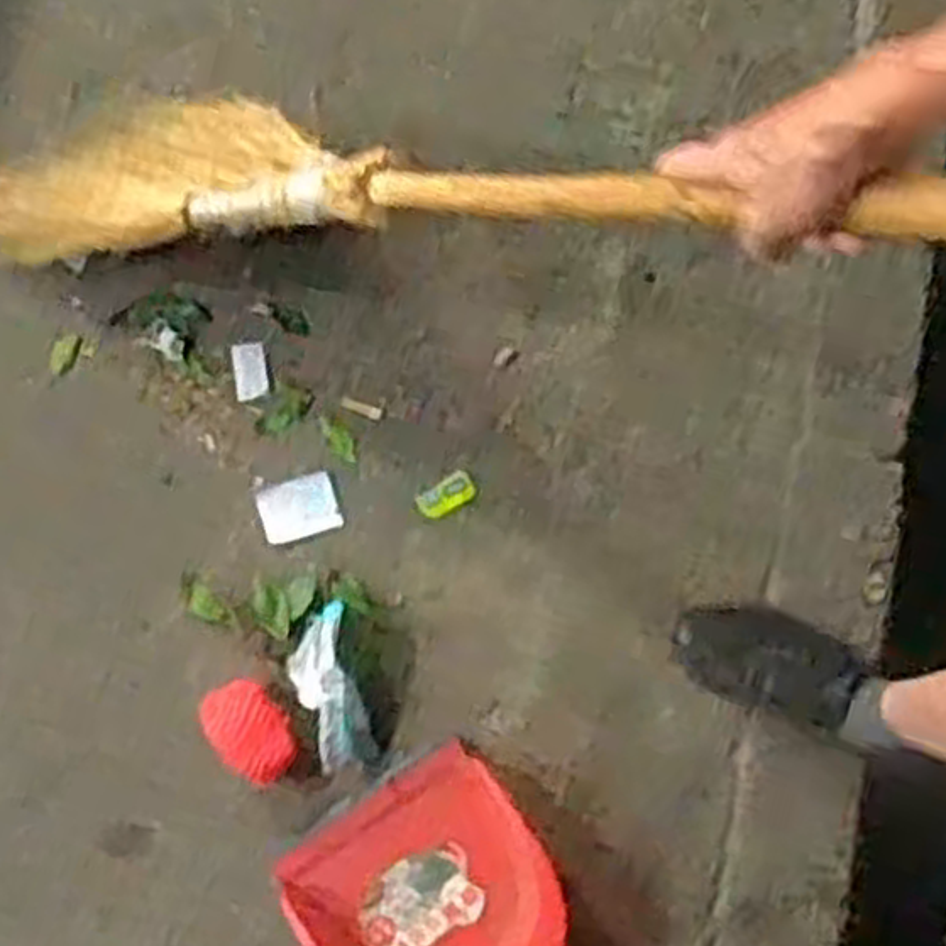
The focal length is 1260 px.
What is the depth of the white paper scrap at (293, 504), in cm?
138.5
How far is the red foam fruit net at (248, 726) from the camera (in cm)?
131.6
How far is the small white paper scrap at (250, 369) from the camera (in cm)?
143.6
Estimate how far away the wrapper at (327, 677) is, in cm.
131.2
